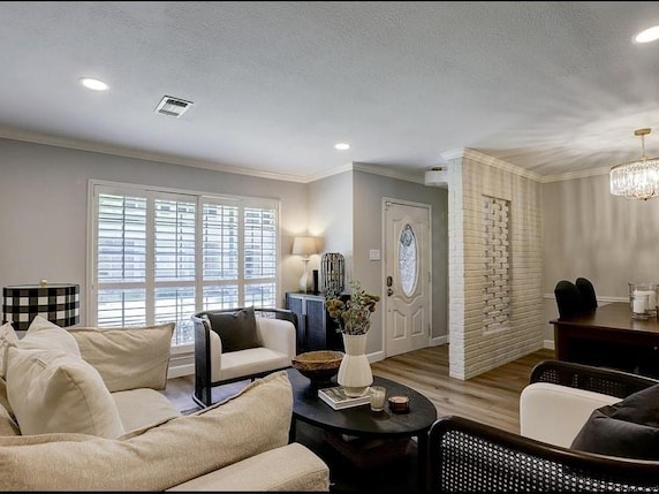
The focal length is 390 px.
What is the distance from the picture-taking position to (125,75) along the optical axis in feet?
7.63

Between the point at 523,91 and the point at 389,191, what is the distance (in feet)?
8.13

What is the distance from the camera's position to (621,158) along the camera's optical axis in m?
4.22

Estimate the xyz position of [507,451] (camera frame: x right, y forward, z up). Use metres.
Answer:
(0.54, 1.15, -0.62)

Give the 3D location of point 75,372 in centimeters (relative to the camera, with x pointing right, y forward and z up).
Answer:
(-75, 117, -37)

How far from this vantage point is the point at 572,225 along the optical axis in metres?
4.99

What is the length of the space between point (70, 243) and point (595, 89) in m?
4.34

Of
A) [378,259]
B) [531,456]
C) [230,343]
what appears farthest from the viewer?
[378,259]

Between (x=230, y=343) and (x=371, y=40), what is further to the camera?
(x=230, y=343)

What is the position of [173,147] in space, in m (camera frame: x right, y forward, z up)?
(-1.51, 3.81, 0.96)

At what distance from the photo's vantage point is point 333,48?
6.58ft

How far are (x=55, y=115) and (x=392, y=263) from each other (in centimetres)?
364

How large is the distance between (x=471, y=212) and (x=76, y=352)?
353cm

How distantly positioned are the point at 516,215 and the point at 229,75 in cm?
382

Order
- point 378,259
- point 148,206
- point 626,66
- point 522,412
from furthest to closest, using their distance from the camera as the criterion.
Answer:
point 378,259 > point 148,206 > point 626,66 > point 522,412

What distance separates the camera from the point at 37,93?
8.44 feet

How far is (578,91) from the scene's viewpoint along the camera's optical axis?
2.52 metres

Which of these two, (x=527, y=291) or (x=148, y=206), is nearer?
(x=148, y=206)

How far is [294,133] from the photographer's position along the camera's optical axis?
3389 mm

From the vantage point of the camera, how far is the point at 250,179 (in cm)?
472

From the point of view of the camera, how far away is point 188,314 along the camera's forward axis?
423 cm

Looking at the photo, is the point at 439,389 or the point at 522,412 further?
the point at 439,389

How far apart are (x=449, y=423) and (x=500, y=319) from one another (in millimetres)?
3575
